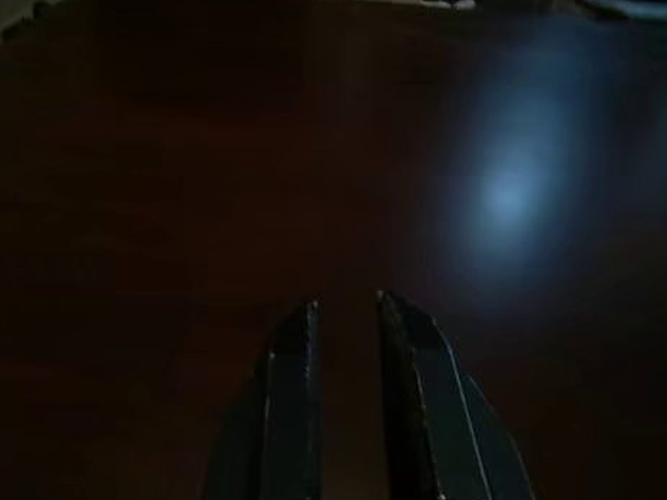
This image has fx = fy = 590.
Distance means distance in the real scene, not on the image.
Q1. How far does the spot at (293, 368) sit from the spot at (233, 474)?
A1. I'd say 0.02 m.

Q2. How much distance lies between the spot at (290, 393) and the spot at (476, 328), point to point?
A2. Best guess: 0.19 m.

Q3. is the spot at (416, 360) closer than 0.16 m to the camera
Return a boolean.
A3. True

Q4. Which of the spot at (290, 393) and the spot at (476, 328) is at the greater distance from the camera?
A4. The spot at (476, 328).

